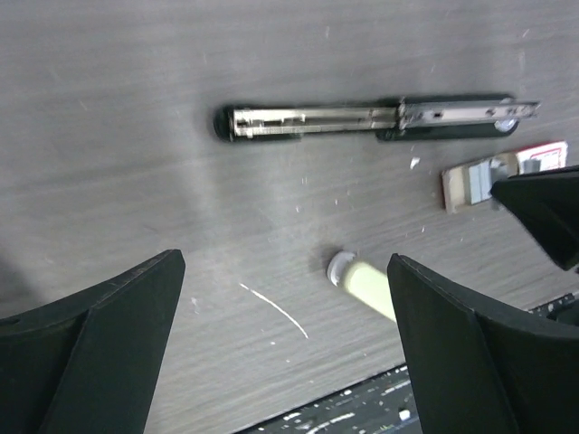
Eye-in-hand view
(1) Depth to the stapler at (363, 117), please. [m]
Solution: 0.268 meters.
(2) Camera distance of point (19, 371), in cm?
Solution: 5.9 centimeters.
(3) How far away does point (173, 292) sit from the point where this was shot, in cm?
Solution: 13.6 centimeters.
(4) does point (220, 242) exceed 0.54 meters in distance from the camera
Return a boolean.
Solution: False
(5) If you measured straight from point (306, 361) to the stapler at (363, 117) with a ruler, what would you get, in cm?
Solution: 20.8 centimeters.
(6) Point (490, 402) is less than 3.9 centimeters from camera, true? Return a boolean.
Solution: False
